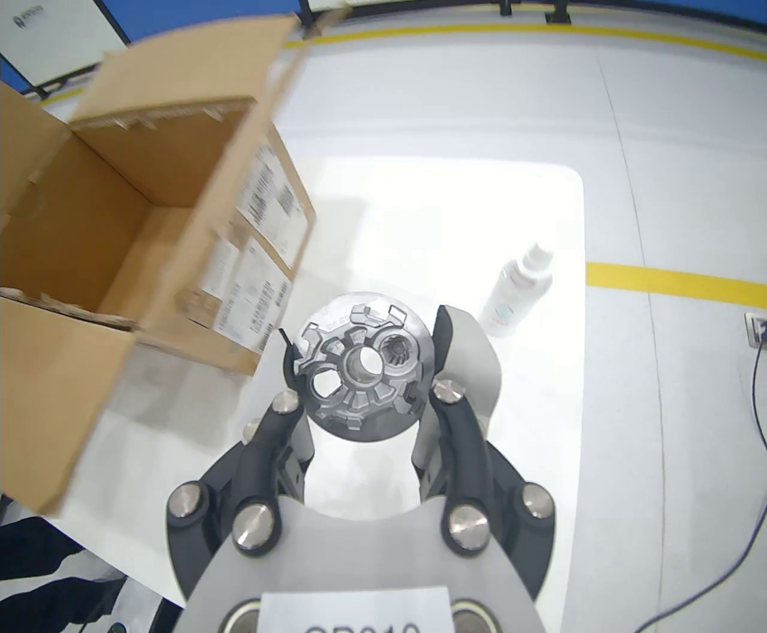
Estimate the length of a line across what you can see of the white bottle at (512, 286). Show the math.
True size ≈ 3.6 cm
Opposite edges: (499, 276), (533, 304)
Size in the image = √((533 - 499)² + (304 - 276)²) = 44 px
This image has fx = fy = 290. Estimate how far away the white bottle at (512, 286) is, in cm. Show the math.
Distance = focal length × true size / size in the image = 290 × 3.6 / 44 = 23.7 cm
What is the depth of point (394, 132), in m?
1.391
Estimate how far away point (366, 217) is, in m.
0.393
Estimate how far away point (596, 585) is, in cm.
65.8
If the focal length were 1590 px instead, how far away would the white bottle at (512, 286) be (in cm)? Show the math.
Distance = focal length × true size / size in the image = 1590 × 3.6 / 44 = 130.1 cm
